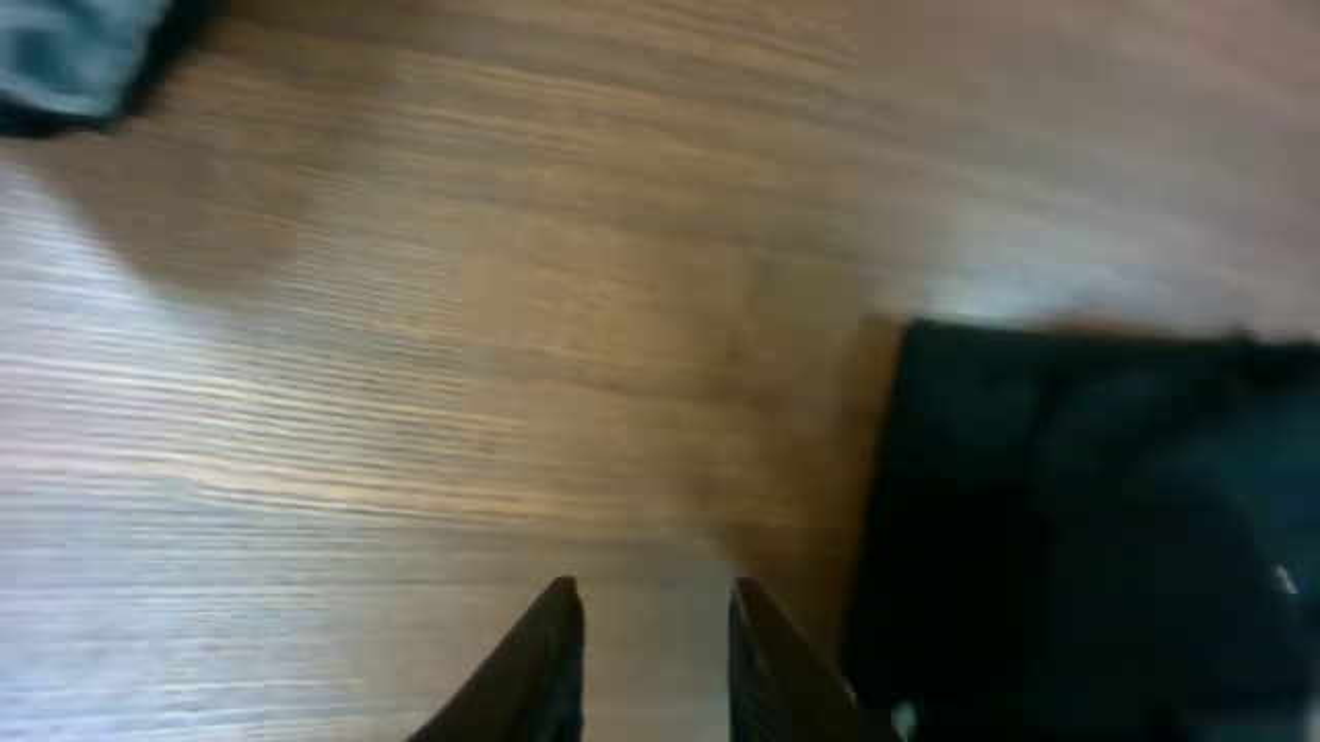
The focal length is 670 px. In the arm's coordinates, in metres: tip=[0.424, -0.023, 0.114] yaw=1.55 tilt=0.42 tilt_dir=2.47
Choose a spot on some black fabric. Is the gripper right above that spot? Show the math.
Black fabric: at (1116, 435)
Going straight down, the gripper lands at: (554, 427)
Error right in the picture ≈ 0.195 m
Error up in the picture ≈ -0.005 m
Picture right, in the arm's axes = (cos(yaw), sin(yaw)) = (cos(1.55), sin(1.55)) = (0.021, 1.000)
Picture up, in the arm's axes = (-sin(yaw), cos(yaw)) = (-1.000, 0.021)
Move = error right × picture right + error up × picture up = 0.195 × (0.021, 1.000) + (-0.005) × (-1.000, 0.021) = (0.009, 0.195) m
New position = tip + move = (0.424, -0.023) + (0.009, 0.195) = (0.433, 0.172) m
Distance to move = √(0.009² + 0.195²) = 0.195 m
Lined up (within 0.02 m)? 0.195 ≥ 0.02, so no
